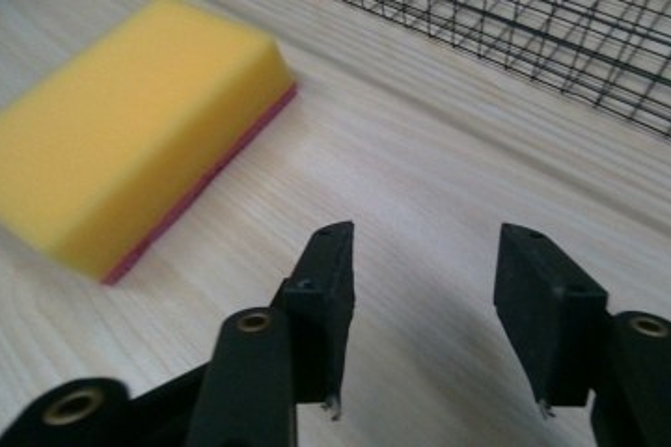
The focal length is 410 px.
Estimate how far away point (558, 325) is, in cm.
6.8
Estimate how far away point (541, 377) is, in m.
0.074
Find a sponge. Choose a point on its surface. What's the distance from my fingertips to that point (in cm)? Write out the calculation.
Where the fingertips would meet: at (417, 246), depth ≈ 11.2 cm
Sponge: at (118, 136), depth ≈ 13.8 cm
Ahead = object depth - fingertip depth = 13.8 - 11.2 = 2.6 cm
Right of the fingertips ≈ -10.0 cm
Down from the fingertips ≈ -3.6 cm
Straight-line distance = √(ahead² + right² + down²) = √(2.6² + (-10.0)² + (-3.6)²) = 10.9 cm
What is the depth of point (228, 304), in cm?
13.8
